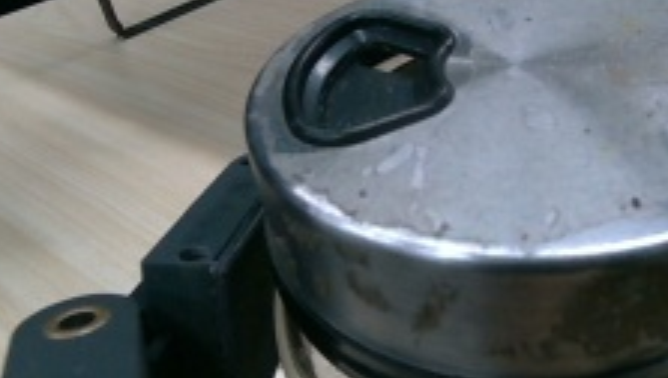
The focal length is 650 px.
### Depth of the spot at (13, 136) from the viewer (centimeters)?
35.7 centimeters.

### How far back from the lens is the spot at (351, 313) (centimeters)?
6.3 centimeters.

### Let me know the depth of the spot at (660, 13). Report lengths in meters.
0.075 meters.

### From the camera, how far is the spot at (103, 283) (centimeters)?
25.3 centimeters.

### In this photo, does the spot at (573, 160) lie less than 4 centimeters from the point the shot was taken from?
Nope.

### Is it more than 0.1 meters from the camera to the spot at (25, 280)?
Yep.

